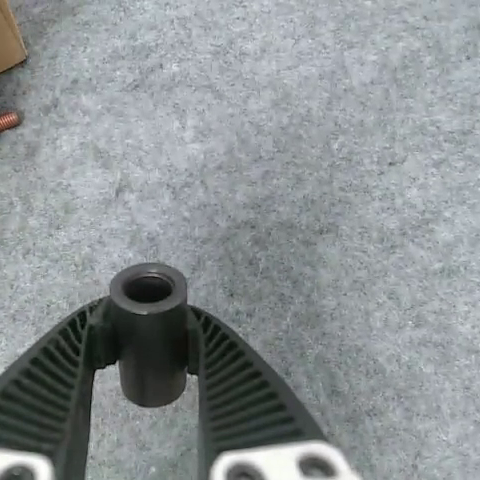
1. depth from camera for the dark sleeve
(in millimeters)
approx. 119 mm
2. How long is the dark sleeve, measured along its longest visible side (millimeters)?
approx. 43 mm
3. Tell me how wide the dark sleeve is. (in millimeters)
approx. 20 mm
